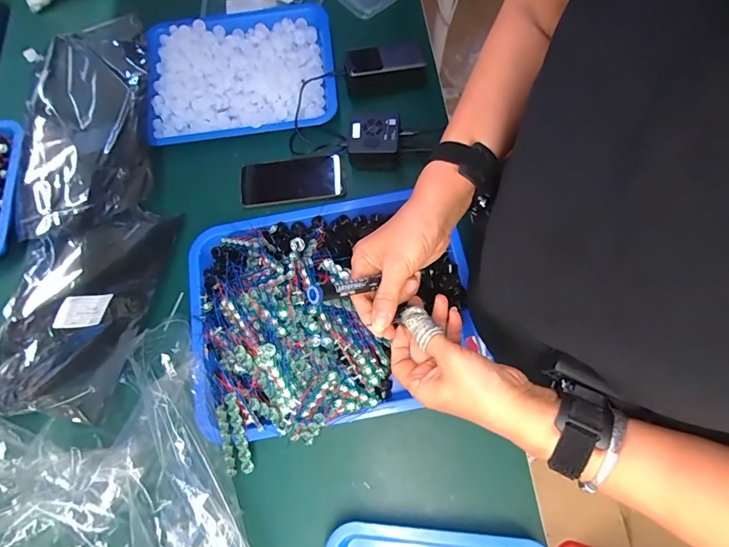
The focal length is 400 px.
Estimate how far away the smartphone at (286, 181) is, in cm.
63.2
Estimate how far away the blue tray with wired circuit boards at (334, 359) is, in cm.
52.5
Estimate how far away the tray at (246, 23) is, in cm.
67.8
